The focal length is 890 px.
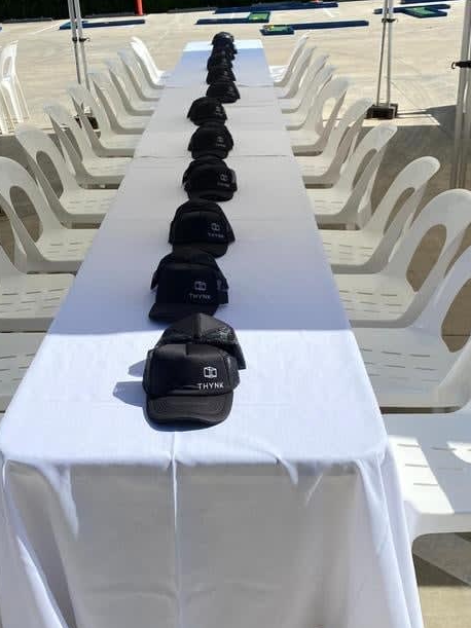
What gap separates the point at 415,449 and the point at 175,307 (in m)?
0.76

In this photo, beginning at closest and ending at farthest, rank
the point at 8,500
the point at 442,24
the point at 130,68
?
the point at 8,500 → the point at 130,68 → the point at 442,24

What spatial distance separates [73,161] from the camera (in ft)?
17.5

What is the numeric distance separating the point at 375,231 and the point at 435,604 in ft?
6.53

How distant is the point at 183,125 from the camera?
513 centimetres

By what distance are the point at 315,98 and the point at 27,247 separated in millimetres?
2971

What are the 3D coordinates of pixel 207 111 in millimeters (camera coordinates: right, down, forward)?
(-158, -1119, 4957)

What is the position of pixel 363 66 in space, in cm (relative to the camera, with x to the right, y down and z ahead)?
(162, -315, 1153)

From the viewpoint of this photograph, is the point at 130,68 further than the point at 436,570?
Yes

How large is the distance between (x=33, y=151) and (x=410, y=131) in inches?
178

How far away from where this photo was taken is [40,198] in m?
4.21

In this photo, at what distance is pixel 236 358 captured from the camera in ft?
6.98

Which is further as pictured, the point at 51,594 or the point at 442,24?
the point at 442,24

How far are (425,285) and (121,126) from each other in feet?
12.3

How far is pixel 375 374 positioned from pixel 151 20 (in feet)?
56.9

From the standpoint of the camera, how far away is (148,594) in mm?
1936

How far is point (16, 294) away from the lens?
3.60 meters

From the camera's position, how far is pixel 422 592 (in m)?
2.54

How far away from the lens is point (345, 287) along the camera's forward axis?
3547 millimetres

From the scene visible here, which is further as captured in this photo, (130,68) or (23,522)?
(130,68)

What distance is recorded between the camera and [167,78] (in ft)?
24.0

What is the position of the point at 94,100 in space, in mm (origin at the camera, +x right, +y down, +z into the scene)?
(-984, -1486, 6202)

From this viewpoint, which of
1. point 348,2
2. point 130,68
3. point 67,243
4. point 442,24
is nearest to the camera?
point 67,243
